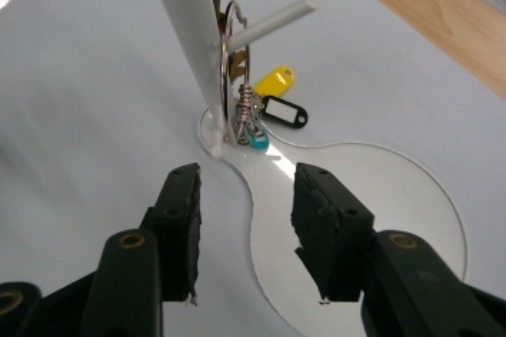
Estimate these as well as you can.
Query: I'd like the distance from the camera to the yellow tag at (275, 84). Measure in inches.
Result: Relative to the camera, the yellow tag at (275, 84) sits at a depth of 11.4 inches.
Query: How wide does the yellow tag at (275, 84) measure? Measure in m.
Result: The yellow tag at (275, 84) has a width of 0.021 metres.
